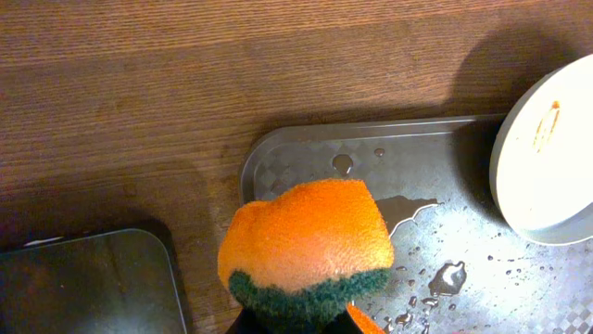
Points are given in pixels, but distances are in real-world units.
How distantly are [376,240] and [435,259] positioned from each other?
0.28m

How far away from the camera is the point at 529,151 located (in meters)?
0.30

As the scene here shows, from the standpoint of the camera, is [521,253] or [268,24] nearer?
[268,24]

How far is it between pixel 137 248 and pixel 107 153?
86mm

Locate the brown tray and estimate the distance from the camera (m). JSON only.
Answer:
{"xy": [306, 167], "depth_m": 0.277}

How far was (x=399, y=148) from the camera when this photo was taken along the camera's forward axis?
289mm

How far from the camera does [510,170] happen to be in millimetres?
306

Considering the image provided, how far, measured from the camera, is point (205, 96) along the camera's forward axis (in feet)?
0.85

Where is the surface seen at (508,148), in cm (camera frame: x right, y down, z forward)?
(21.0, -1.9, 29.7)

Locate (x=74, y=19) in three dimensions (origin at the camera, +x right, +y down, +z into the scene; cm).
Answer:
(-17.6, -11.8, 23.6)

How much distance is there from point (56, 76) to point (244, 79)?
0.15 m

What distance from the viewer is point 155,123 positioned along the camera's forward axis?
255mm

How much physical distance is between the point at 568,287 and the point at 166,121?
0.47 metres

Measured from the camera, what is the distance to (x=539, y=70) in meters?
0.30

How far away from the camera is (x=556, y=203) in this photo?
1.074 feet

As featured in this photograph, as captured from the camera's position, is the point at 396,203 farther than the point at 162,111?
Yes

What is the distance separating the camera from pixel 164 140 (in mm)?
258

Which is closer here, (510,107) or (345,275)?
(345,275)

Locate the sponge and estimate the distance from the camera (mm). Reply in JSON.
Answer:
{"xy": [306, 243], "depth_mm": 70}
